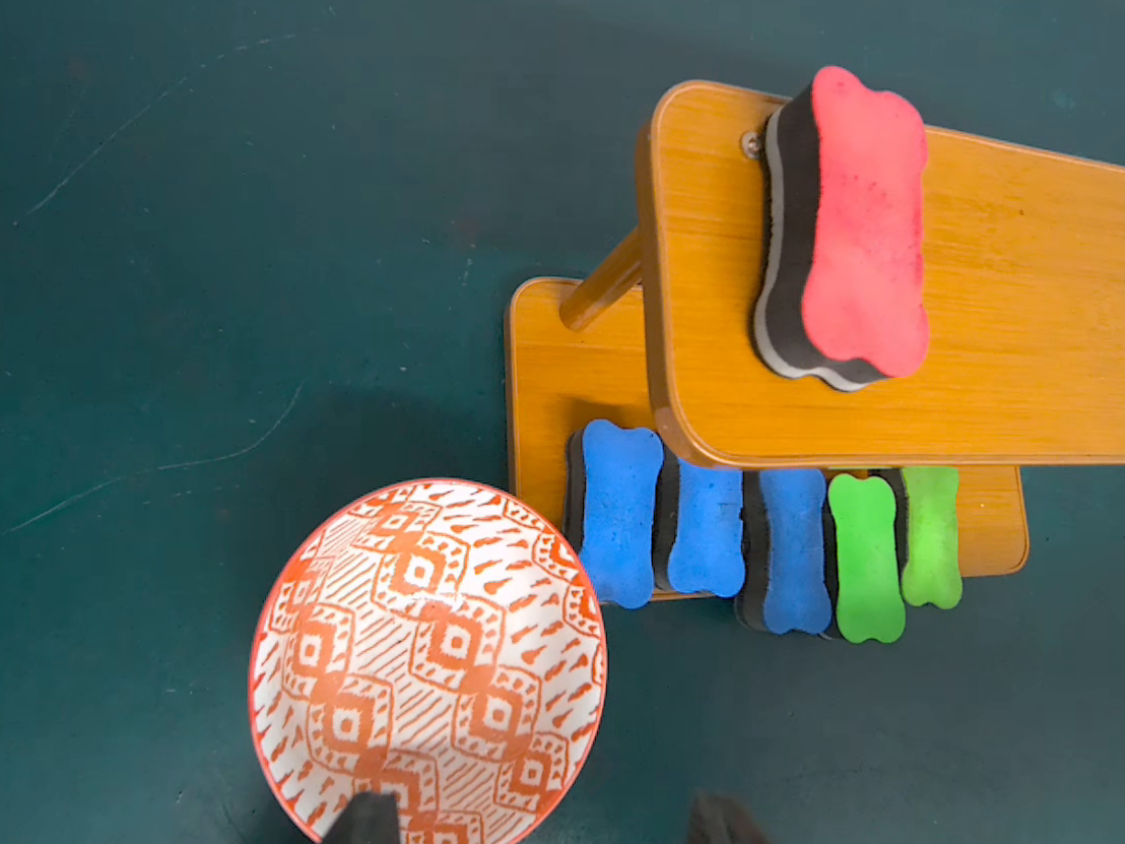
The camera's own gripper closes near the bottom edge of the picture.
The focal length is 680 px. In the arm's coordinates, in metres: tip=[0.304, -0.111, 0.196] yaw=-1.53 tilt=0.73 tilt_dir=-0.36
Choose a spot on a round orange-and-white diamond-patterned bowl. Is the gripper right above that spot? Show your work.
Round orange-and-white diamond-patterned bowl: pixel (425, 673)
Going straight down, the gripper lands at: (396, 682)
Offset right in the picture ≈ 0.011 m
Offset up in the picture ≈ 0.003 m
Picture right, in the arm's axes = (cos(yaw), sin(yaw)) = (cos(-1.53), sin(-1.53)) = (0.041, -0.999)
Picture up, in the arm's axes = (-sin(yaw), cos(yaw)) = (0.999, 0.041)
Move = offset right · picture right + offset up · picture up = 0.011 · (0.041, -0.999) + 0.003 · (0.999, 0.041) = (0.003, -0.011) m
Target = tip + move = (0.304, -0.111) + (0.003, -0.011) = (0.307, -0.122) m
Length of the move = √(0.003² + (-0.011)²) = 0.011 m
Lined up (within 0.02 m)? 0.011 < 0.02, so yes
